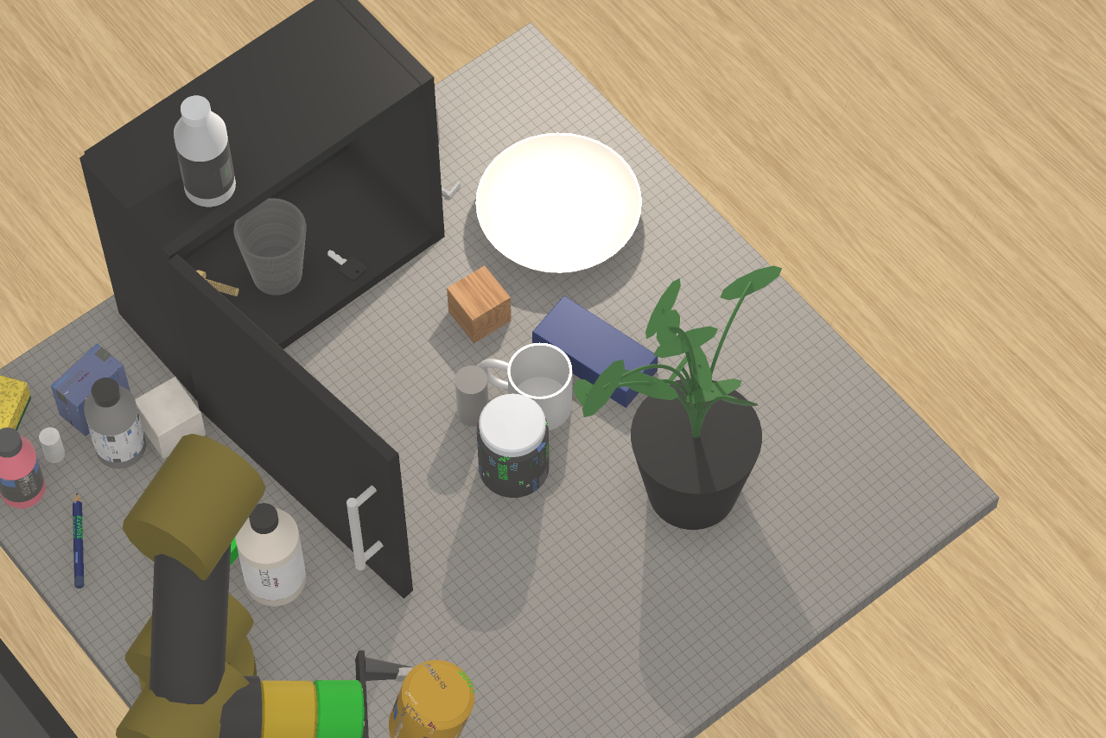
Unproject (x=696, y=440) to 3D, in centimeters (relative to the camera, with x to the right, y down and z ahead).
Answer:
(15.3, 7.6, 323.5)

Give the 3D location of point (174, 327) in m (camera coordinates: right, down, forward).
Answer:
(-0.411, -0.045, 3.291)

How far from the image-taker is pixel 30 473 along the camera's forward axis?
129.53 inches

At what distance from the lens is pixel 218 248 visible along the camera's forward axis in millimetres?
3487

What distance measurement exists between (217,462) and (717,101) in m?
2.00

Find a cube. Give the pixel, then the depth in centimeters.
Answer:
[168, 416], 333.5 centimeters

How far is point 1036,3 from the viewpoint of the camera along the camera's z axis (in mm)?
4751

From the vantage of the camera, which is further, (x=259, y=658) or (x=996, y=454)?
(x=996, y=454)

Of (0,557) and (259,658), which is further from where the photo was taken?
(0,557)

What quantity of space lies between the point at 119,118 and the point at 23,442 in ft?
4.78

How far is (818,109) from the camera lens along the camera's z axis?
4654 mm

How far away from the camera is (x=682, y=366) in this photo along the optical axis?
315.0cm

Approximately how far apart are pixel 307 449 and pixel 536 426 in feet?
0.83

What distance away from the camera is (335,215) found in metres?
3.51

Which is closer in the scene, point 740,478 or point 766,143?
point 740,478

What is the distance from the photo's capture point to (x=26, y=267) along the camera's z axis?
452.1 cm

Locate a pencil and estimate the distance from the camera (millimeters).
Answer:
(78, 543), 3308 millimeters

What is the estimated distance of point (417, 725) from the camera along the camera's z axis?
291.4 centimetres

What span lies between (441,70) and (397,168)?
1.26 meters
